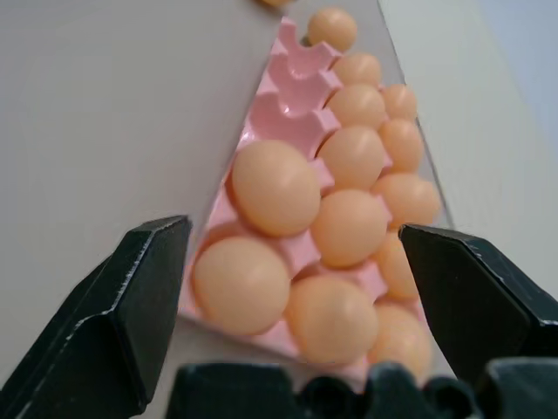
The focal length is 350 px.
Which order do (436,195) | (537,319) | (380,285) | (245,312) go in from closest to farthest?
(537,319) < (245,312) < (380,285) < (436,195)

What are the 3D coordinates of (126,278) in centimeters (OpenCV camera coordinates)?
(-2.7, 1.3, 6.2)

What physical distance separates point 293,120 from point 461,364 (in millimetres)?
171

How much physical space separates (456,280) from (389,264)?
115 mm

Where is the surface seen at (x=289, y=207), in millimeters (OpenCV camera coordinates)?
(7, -1, 154)

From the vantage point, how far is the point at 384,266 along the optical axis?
187 millimetres

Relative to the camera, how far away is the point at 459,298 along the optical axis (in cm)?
7.4

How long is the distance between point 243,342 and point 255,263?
50 millimetres

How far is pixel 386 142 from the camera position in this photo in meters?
0.241

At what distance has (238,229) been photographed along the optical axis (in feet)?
0.522

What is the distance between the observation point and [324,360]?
15.3cm

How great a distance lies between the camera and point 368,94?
0.235 meters

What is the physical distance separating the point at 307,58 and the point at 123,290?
0.257 m

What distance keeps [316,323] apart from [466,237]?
0.088 m

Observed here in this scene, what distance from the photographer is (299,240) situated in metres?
0.166

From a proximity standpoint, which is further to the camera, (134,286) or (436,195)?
(436,195)

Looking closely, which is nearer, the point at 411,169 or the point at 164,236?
the point at 164,236

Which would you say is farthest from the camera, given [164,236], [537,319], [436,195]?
[436,195]

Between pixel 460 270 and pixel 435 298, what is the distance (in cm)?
1.4

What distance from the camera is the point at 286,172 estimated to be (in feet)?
0.516

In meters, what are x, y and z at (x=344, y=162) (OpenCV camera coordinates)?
(0.041, -0.027, 0.200)

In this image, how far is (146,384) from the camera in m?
0.065
